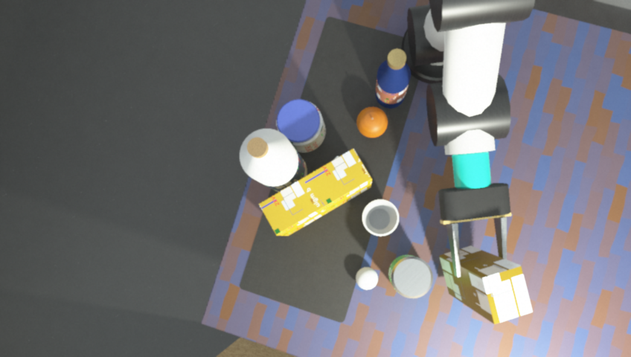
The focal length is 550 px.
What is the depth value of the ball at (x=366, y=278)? Estimated at 106 cm.
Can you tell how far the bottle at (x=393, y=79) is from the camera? It's about 97 cm away.
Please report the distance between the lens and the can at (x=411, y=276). About 99 cm from the camera.
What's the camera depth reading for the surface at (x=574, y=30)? 112 cm, roughly.
